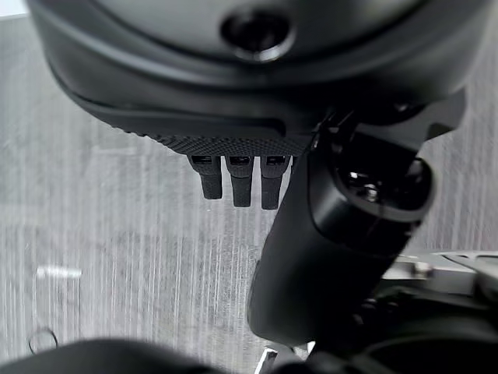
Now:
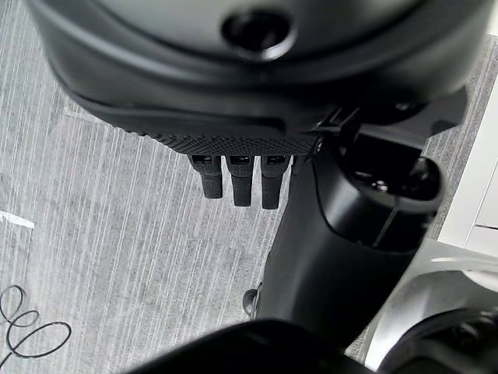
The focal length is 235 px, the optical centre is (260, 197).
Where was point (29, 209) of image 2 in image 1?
[73, 257]
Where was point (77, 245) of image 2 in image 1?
[132, 282]
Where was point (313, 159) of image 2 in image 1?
on the gripper
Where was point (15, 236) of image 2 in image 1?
[62, 290]
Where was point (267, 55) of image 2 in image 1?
moved
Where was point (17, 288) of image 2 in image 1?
hidden
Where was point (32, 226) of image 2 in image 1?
[79, 275]
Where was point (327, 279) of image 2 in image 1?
on the gripper
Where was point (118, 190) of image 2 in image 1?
[166, 216]
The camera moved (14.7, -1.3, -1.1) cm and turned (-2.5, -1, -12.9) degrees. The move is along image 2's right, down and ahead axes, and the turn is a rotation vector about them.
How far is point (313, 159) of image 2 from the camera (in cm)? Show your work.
Match in image 1: it moves with the camera, so can't triangulate
Depth by eye ≈ 6.7 cm
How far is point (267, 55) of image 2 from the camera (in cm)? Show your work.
Match in image 1: it moved, so can't triangulate
Depth by eye ≈ 5.0 cm
